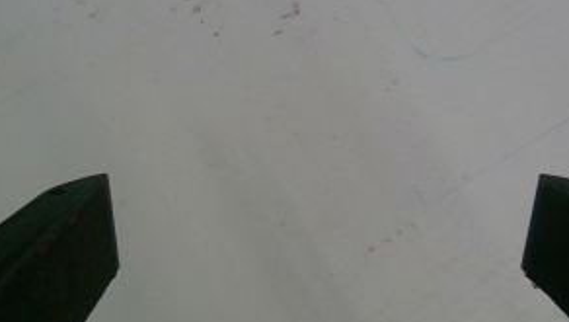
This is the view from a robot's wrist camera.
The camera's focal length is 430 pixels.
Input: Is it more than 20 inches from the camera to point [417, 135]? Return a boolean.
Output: false
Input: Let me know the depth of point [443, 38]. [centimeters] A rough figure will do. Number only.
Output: 30
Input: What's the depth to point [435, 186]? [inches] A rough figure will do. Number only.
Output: 11
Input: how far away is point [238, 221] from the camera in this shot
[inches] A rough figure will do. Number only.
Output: 10
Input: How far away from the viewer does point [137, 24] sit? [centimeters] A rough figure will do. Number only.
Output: 28
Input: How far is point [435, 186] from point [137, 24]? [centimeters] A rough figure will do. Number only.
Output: 22
